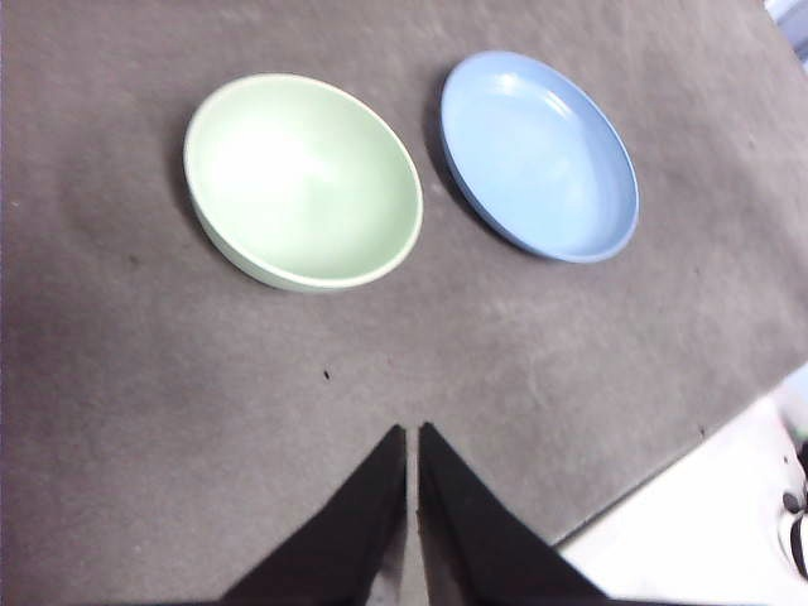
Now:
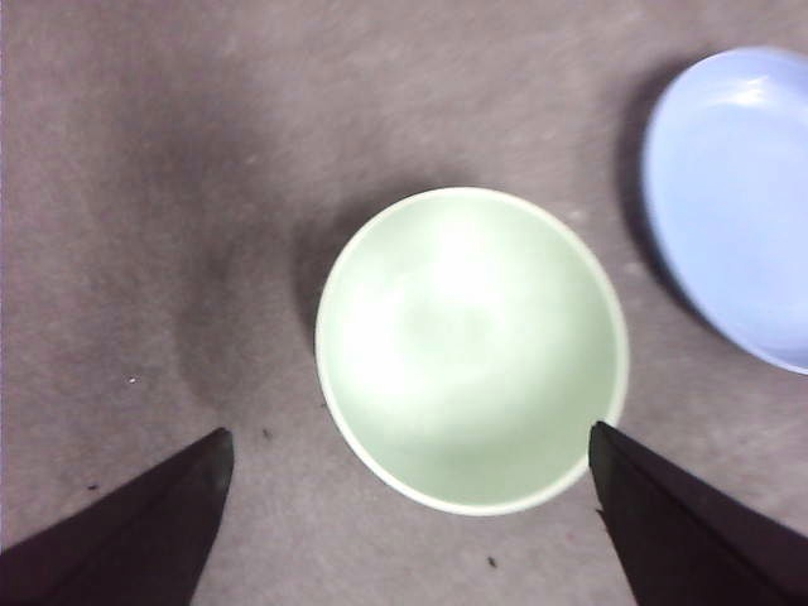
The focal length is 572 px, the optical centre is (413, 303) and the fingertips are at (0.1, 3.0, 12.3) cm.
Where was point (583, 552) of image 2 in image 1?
[400, 373]
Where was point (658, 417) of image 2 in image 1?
[455, 288]
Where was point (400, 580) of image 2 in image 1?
[248, 380]
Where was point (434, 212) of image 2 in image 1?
[286, 95]
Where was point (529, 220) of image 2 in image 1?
[356, 112]
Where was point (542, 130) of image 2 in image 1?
[369, 88]
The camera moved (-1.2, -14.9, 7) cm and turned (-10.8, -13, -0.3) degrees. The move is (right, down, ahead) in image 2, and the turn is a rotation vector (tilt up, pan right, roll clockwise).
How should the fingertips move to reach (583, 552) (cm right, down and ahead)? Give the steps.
Same point in image 1: (400, 373)
Lens distortion: small
With the camera's turn undone = (400, 373) rotated by (10.8, 13, 0.3) degrees = (531, 265)
Shift in y = 265 − 552 = -287 px
Pixels from centre = 265 − 303 = -38 px
Depth = (focal length × move down − pixels from centre × move ahead) / shift = (572 × (-14.9) − (-38) × 7) / (-287) = (-8522.8 − (-266)) / (-287) = -8256.8 / (-287) = 28.8 cm
Right of the camera = (x − centre x) × depth / focal length = (583 − 413) × 28.8 / 572 = 8.6 cm
Down from the camera = (y − centre y) × depth / focal length = (552 − 303) × 28.8 / 572 = 12.5 cm
From the fingertips = (right, down, depth) − fingertips = (8.6, 12.5, 28.8) − (0.1, 3.0, 12.3) = (8.5, 9.5, 16.5) cm
Would the fingertips close on that exact spot? no
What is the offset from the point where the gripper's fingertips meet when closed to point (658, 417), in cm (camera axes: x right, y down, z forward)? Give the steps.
Same point in image 1: (455, 288)
Lens distortion: small
With the camera's turn undone = (455, 288) rotated by (10.8, 13, 0.3) degrees = (594, 175)
Shift in y = 175 − 417 = -242 px
Pixels from centre = 175 − 303 = -128 px
Depth = (focal length × move down − pixels from centre × move ahead) / shift = (572 × (-14.9) − (-128) × 7) / (-242) = (-8522.8 − (-896)) / (-242) = -7626.8 / (-242) = 31.5 cm
Right of the camera = (x − centre x) × depth / focal length = (658 − 413) × 31.5 / 572 = 13.5 cm
Down from the camera = (y − centre y) × depth / focal length = (417 − 303) × 31.5 / 572 = 6.3 cm
From the fingertips = (right, down, depth) − fingertips = (13.5, 6.3, 31.5) − (0.1, 3.0, 12.3) = (13.4, 3.3, 19.2) cm
Would the fingertips close on that exact spot? no
